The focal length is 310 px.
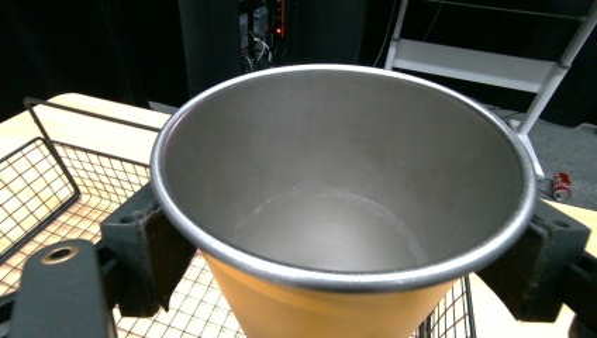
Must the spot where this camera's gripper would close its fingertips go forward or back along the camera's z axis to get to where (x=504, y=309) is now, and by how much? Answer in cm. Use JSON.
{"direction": "forward", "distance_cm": 13.9}

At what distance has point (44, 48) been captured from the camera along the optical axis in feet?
3.57

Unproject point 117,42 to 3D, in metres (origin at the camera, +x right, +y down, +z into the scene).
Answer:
(-0.726, -0.507, 1.223)

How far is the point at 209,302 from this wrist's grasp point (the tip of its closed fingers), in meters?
0.19

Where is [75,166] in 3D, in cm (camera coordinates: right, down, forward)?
(-27.0, -0.2, 36.8)

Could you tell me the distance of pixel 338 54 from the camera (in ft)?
4.93

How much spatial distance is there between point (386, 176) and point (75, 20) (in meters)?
1.46

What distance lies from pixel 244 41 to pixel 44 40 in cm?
82.4

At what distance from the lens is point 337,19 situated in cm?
141.1

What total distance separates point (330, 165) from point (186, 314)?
194 millimetres

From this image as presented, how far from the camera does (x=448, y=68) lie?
148.4cm

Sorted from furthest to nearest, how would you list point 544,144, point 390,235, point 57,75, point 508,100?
point 508,100 → point 544,144 → point 57,75 → point 390,235

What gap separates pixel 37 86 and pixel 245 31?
0.92 meters

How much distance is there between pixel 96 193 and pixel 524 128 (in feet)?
5.79

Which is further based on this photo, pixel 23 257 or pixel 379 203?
pixel 23 257

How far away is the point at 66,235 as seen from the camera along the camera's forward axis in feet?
0.95

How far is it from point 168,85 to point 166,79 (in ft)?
0.09

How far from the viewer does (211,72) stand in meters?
1.50

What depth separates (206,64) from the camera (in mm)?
1440

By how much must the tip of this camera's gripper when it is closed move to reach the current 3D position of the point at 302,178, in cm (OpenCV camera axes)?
(-0.7, -0.3, 1.1)

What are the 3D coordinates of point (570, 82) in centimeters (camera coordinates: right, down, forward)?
(141.5, -44.8, 157.6)

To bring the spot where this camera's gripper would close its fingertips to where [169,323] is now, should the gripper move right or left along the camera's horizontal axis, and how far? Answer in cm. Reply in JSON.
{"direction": "left", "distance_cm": 10.8}

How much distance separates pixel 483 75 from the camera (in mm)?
1457

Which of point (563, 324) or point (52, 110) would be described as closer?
point (563, 324)

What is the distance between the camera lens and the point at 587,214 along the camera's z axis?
334mm

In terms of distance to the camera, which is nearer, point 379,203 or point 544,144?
point 379,203

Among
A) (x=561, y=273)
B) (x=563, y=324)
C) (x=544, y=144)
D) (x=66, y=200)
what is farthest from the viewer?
(x=544, y=144)
